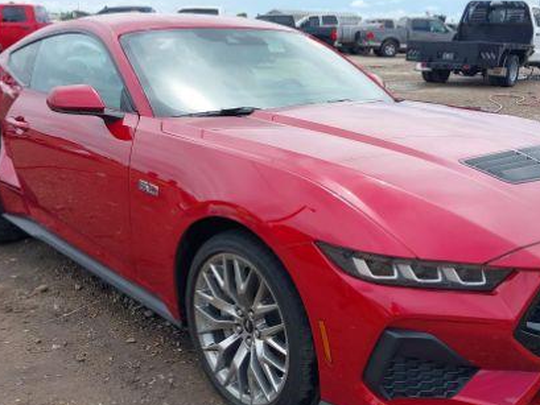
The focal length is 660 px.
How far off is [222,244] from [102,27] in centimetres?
164

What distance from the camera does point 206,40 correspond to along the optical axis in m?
3.49

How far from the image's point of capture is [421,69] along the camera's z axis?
16.1 m

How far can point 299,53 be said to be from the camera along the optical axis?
3.80 m

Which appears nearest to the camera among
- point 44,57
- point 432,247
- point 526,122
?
point 432,247

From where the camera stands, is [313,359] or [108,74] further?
[108,74]

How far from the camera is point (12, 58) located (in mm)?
4487

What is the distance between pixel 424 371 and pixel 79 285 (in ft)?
8.34

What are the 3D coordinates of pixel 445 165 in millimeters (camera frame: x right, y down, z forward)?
(634, -133, 2358)

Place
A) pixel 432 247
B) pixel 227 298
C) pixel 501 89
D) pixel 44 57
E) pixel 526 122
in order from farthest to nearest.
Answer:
pixel 501 89 → pixel 44 57 → pixel 526 122 → pixel 227 298 → pixel 432 247

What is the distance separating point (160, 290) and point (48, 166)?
1185 millimetres

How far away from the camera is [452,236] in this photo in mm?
1974

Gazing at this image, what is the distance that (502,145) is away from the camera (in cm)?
269

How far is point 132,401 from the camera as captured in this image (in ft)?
9.17

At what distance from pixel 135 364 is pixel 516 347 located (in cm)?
182

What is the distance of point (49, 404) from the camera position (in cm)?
279

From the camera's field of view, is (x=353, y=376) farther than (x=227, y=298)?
No

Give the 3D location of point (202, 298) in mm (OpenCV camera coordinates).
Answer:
(-277, 398, 2711)

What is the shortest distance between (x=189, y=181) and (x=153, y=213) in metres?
0.30

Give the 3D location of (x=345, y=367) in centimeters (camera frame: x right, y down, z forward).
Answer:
(25, 54, 211)

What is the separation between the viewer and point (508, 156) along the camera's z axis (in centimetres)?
254

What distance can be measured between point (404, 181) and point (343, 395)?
0.74 metres

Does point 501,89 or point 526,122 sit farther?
point 501,89
